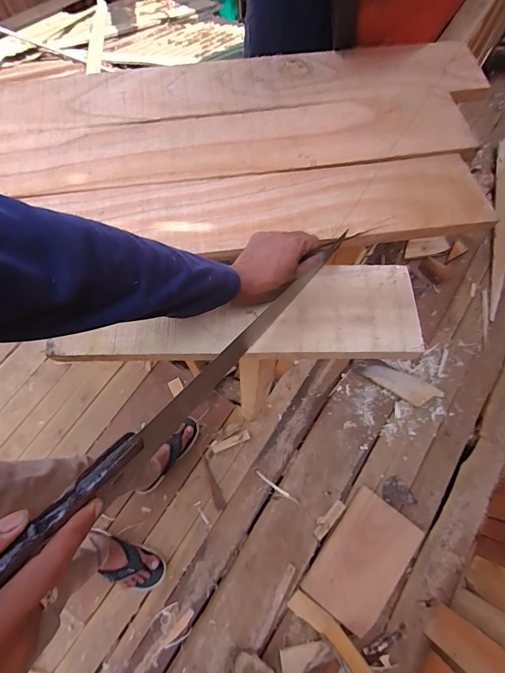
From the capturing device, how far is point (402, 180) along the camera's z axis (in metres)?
0.510

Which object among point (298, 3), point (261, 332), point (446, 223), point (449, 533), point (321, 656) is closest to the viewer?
point (261, 332)

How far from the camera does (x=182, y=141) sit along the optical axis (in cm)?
53.2

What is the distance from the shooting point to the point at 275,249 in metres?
0.415

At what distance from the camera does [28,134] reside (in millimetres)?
544

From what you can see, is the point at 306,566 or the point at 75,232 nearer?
the point at 75,232

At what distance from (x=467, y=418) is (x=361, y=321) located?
97.1 cm

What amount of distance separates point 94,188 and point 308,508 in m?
0.998

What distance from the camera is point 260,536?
1.065 m

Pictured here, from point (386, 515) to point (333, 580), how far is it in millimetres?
230

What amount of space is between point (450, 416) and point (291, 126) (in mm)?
1037

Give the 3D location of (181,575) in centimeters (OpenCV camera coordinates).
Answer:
(-20.2, 67.6, 101.9)

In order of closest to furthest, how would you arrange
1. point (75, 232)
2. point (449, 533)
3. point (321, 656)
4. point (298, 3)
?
point (75, 232) → point (298, 3) → point (321, 656) → point (449, 533)

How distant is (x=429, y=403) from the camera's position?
1182 mm

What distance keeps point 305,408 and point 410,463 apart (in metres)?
0.361

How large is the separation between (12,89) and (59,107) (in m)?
0.096

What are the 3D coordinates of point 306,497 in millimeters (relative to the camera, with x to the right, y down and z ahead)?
(164, 487, 1092)

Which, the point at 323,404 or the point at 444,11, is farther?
the point at 323,404

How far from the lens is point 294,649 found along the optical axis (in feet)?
3.117

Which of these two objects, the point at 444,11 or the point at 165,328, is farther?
the point at 444,11

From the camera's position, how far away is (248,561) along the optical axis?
3.411 ft

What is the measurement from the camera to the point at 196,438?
113.7cm

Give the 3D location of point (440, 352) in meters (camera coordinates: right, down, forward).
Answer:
(0.648, 0.056, 1.243)
